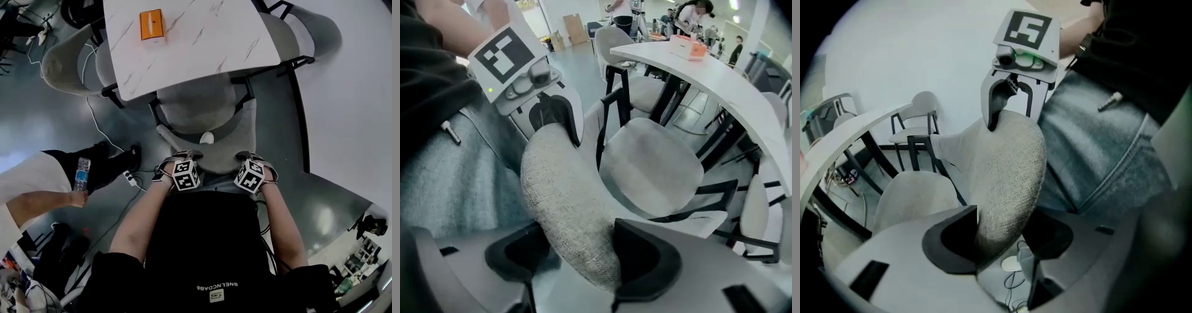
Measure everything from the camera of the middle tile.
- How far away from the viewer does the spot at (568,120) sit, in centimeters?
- 17.8 centimeters
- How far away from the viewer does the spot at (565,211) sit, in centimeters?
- 7.5 centimeters
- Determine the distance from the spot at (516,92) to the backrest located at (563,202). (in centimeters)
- 14.2 centimeters
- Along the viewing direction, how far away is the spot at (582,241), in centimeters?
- 6.4 centimeters
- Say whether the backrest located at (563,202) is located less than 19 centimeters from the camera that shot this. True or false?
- True
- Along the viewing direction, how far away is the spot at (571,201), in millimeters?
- 86 millimeters
